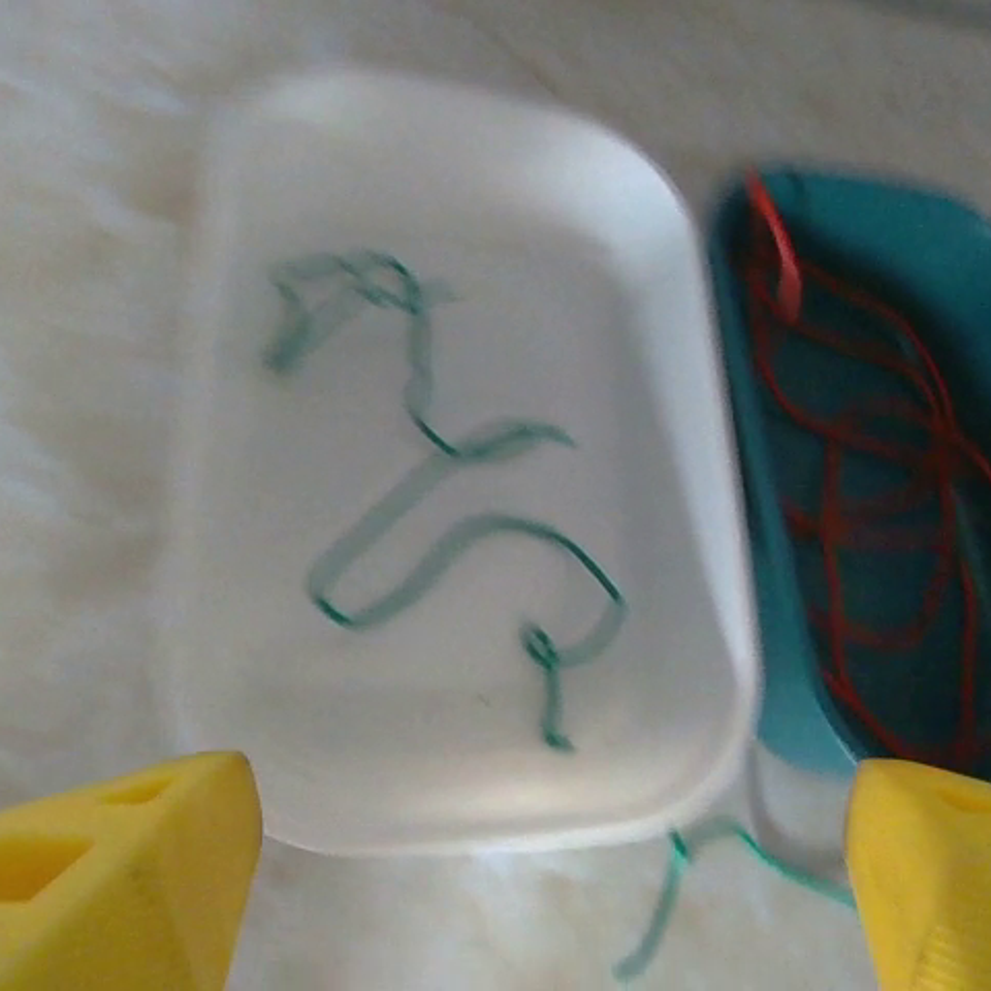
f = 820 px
Say the depth of the white tray seen at <391, 742>. Report lengths in m. A rough figure will do. Answer in JSON.
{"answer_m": 0.26}

Estimate depth: the teal tray seen at <915, 246>. Report lengths in m. A rough figure will do. Answer in JSON.
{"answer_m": 0.36}

With depth held fixed, what translation aligns the gripper with the teal tray seen at <915, 246>? Report lengths in m. A rough figure will do. Answer in JSON. Use signs: + is right and up.
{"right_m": 0.16, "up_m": 0.02}

Estimate how far the white tray seen at <391, 742> sits to the left or right of the gripper tips. Report lengths in m. A rough figure will do. Answer in JSON. Use signs: + is right.
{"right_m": -0.05}

